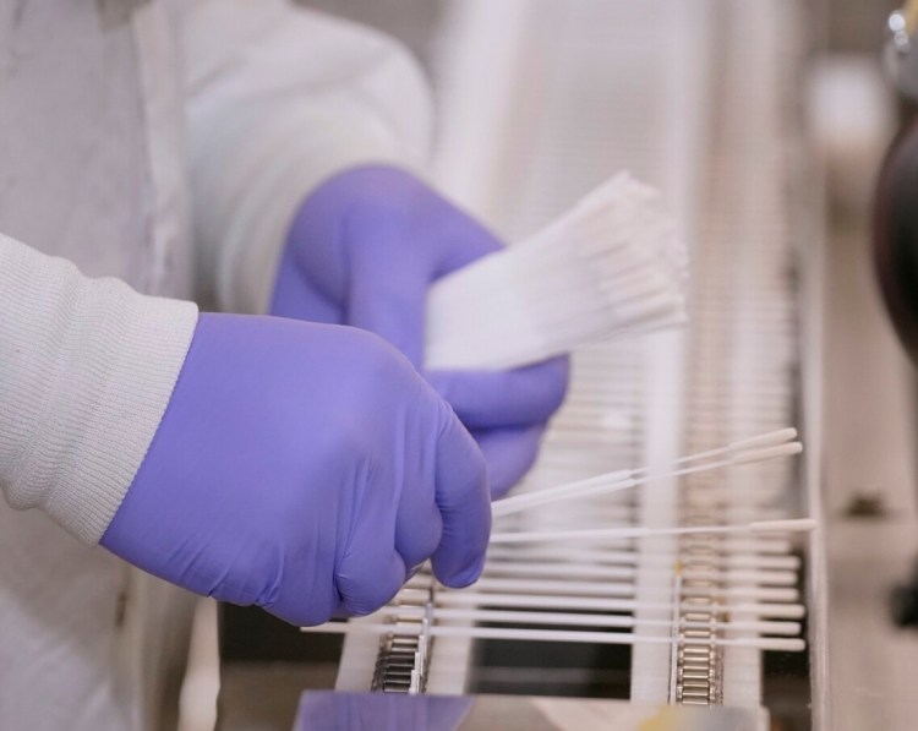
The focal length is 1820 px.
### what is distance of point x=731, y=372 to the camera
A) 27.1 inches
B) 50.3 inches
A

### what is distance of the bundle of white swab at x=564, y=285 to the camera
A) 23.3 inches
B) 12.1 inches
A

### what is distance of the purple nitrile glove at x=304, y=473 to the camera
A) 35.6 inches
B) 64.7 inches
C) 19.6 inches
C

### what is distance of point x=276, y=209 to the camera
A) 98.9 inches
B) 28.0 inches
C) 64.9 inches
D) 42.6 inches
B

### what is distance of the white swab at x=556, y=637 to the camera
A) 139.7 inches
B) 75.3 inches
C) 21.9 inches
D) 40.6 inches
C

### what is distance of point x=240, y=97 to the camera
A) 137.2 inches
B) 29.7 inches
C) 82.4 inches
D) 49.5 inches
B

